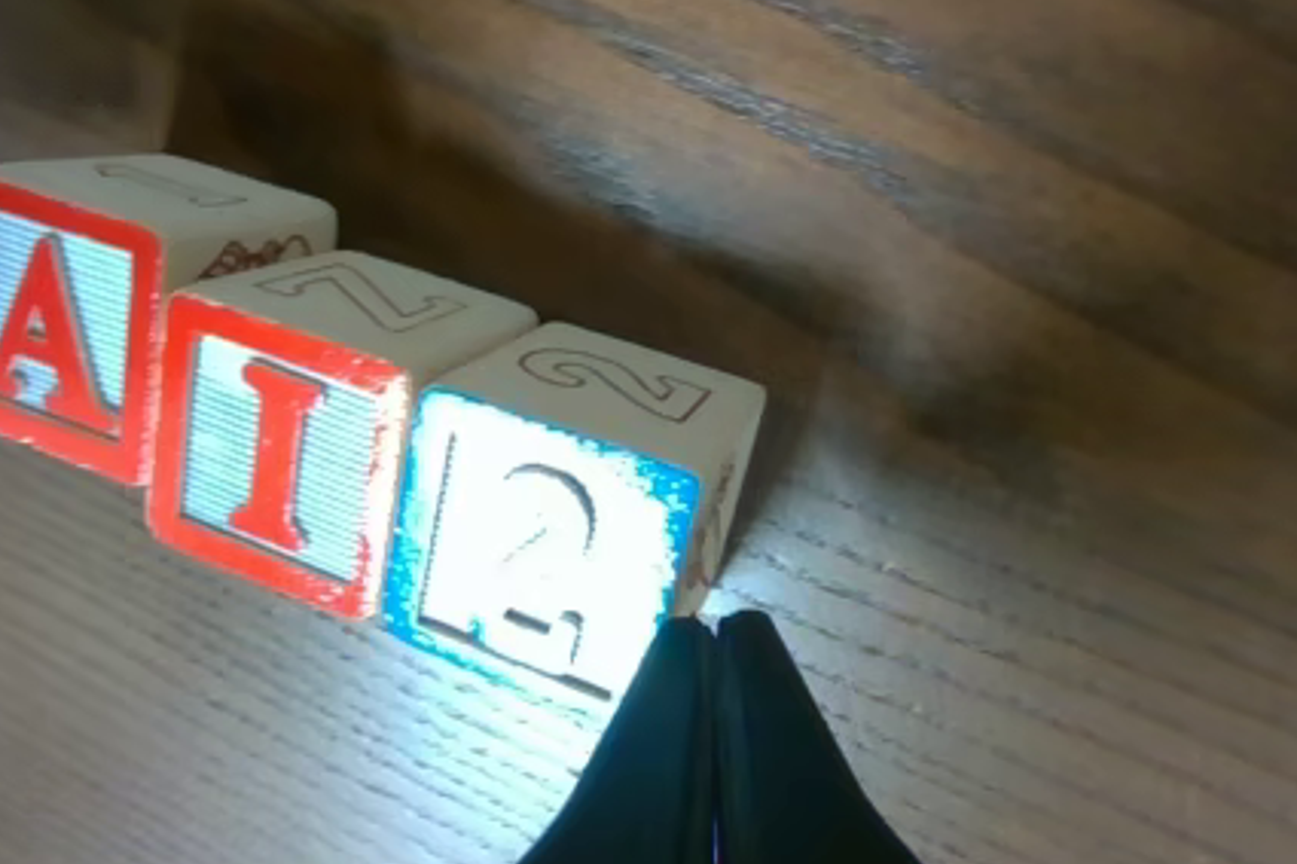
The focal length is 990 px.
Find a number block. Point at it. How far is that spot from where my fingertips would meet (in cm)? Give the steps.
Where the fingertips would meet: pixel (699, 689), depth ≈ 9.5 cm
Number block: pixel (578, 450), depth ≈ 9.3 cm
Forward = object depth − fingertip depth = 9.3 − 9.5 = -0.2 cm
Right of the fingertips ≈ -1.1 cm
Down from the fingertips ≈ -2.3 cm
Total distance = √(forward² + right² + down²) = √((-0.2)² + (-1.1)² + (-2.3)²) = 2.6 cm
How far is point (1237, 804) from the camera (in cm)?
11.4
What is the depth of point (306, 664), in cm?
14.8
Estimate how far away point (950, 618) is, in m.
0.12
